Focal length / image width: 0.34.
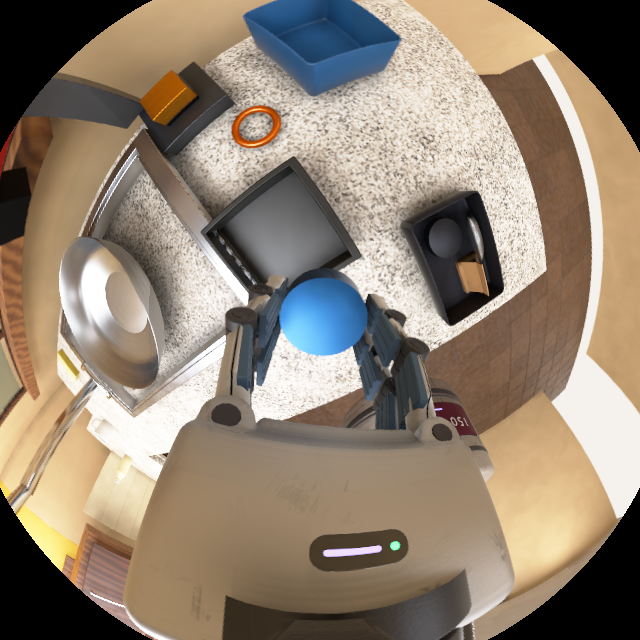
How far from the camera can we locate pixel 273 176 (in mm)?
196

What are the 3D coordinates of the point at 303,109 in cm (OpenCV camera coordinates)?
(-2.3, -28.8, 19.8)

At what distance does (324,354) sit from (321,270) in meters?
0.061

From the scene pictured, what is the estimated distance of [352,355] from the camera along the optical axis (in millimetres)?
387

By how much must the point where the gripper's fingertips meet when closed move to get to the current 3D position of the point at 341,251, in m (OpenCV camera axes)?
(0.027, -0.094, 0.128)

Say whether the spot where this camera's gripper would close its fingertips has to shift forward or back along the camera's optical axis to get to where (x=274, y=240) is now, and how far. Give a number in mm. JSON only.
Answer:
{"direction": "forward", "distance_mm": 120}

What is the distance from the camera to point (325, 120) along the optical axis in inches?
8.18

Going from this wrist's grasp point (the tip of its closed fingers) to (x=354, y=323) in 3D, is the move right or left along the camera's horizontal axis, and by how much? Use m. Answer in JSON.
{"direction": "right", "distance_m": 0.022}

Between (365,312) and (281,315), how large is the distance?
0.057 m

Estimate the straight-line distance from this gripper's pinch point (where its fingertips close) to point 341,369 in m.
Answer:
0.272

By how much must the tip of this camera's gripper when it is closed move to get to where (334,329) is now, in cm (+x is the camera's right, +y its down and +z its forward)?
(0.8, 0.3, 0.2)

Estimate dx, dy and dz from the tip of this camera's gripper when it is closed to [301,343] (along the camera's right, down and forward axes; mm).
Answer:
(-15, 13, 7)

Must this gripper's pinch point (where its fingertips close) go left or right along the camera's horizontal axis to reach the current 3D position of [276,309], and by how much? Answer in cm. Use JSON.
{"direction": "left", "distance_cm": 2.7}

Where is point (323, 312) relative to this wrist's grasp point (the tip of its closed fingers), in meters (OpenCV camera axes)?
(0.000, -0.009, -0.004)

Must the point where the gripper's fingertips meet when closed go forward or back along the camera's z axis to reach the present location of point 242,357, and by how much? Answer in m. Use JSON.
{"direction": "back", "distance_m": 0.080}

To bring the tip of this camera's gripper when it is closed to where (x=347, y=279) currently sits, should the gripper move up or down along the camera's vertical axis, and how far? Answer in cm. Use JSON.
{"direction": "up", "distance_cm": 3.2}

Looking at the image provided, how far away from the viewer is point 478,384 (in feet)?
5.680

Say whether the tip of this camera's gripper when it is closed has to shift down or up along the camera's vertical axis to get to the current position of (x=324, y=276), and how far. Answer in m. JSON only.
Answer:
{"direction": "up", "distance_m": 0.031}

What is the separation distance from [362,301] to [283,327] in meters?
0.057

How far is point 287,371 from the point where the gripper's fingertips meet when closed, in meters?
0.280
